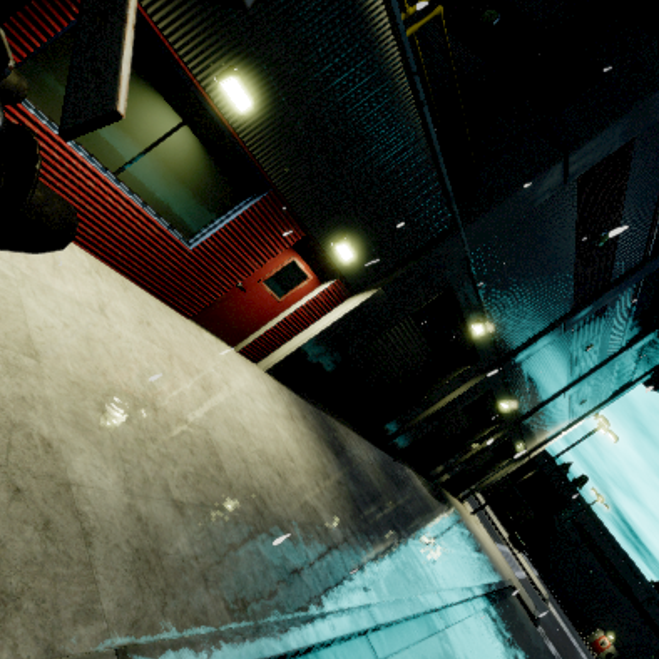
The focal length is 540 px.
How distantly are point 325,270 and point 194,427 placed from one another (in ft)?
14.7

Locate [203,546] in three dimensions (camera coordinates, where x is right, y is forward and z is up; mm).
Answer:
(-1181, 5130, -2075)

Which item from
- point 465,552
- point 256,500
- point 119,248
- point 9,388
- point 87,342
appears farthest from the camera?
point 465,552

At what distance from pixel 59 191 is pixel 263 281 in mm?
3641

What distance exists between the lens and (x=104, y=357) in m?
5.90

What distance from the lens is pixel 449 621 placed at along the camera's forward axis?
1200 cm

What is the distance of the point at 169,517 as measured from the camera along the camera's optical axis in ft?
16.3

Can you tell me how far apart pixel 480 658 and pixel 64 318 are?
41.5 feet

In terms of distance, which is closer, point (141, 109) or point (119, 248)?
point (141, 109)

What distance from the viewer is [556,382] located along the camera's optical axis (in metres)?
22.5

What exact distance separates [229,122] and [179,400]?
354 centimetres

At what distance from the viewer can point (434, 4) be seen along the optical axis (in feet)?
45.2

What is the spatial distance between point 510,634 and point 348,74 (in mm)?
19717

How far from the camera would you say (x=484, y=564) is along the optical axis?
22.5 meters

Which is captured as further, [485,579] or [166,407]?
[485,579]

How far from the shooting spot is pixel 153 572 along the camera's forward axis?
4.30 meters

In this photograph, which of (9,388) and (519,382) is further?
(519,382)

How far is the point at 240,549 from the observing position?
567 cm

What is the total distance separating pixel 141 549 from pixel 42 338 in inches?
84.9

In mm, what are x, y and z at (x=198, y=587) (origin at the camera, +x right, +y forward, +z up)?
(-1118, 4647, -2248)

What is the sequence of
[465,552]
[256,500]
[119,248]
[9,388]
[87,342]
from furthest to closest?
[465,552] → [119,248] → [256,500] → [87,342] → [9,388]

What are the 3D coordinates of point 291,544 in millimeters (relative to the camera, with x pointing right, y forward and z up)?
(-460, 6851, -2788)

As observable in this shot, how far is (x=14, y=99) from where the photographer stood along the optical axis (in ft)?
5.75
